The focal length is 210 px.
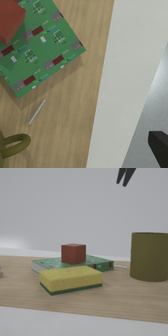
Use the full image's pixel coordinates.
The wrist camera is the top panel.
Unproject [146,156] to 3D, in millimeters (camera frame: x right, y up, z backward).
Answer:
(406, -474, -1455)

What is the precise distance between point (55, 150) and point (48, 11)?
8.50 inches

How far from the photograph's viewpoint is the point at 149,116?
1.470 m

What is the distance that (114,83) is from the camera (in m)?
0.377

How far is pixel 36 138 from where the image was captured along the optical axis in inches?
13.01

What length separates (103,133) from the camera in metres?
0.368

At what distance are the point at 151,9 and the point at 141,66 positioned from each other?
0.107 m

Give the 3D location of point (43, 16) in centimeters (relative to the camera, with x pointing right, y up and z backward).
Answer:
(-6.1, 10.2, -31.4)

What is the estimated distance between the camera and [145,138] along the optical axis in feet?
4.777

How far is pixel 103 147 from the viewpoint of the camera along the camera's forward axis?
14.45 inches

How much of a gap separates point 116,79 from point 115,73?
12 millimetres

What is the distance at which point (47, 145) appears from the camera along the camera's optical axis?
0.336 metres

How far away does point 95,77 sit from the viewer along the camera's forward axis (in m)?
0.365
